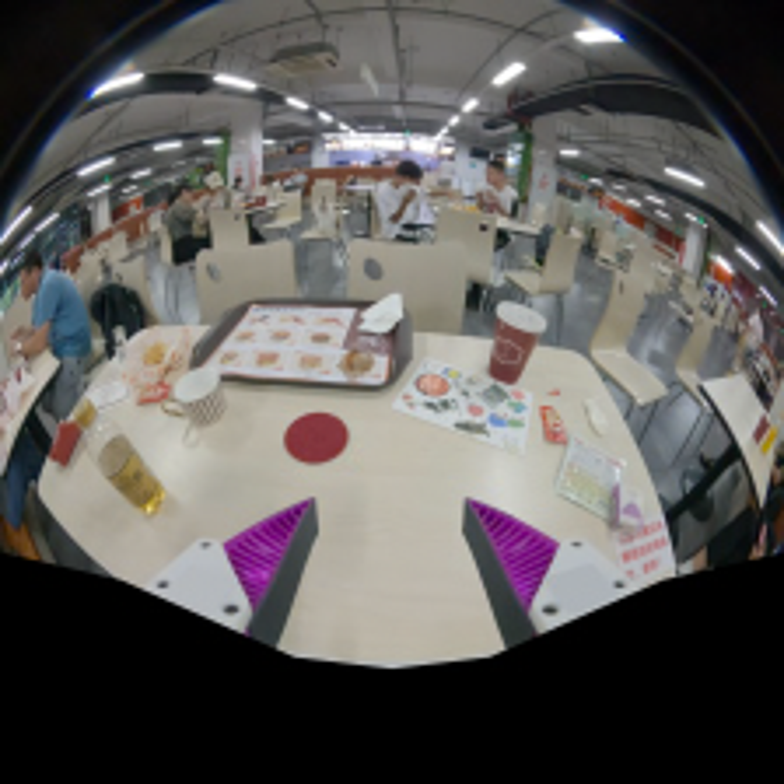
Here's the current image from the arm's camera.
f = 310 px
Depth to the printed menu sheet near [477, 407], please. Answer in a sentence.
=> Judging by eye, the printed menu sheet near [477, 407] is 0.48m from the camera.
